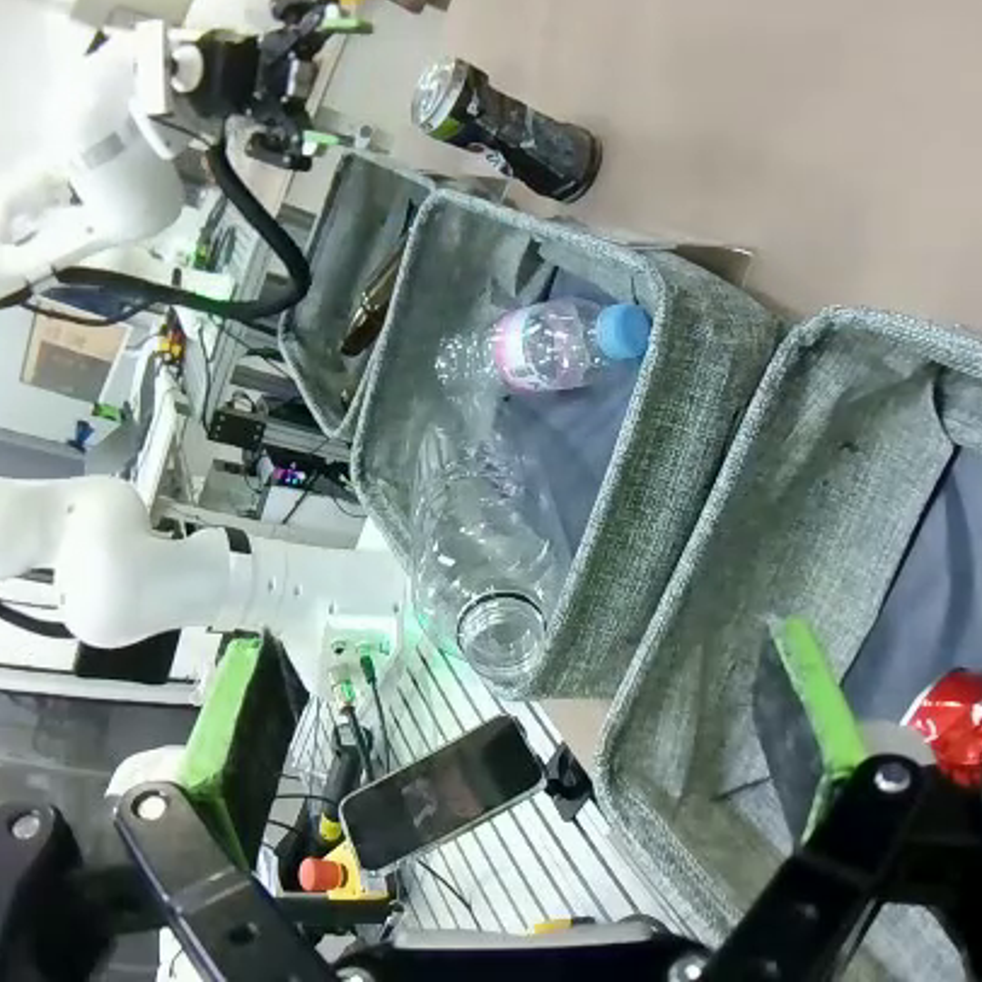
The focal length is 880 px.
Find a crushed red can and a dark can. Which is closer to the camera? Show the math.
Crushed red can: at (975, 721), depth ≈ 24.4 cm
Dark can: at (557, 158), depth ≈ 59.7 cm
Compare the depths: 24.4 < 59.7
Answer: crushed red can
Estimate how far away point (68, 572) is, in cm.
81.2
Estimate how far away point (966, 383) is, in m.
0.31
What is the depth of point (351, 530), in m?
2.63
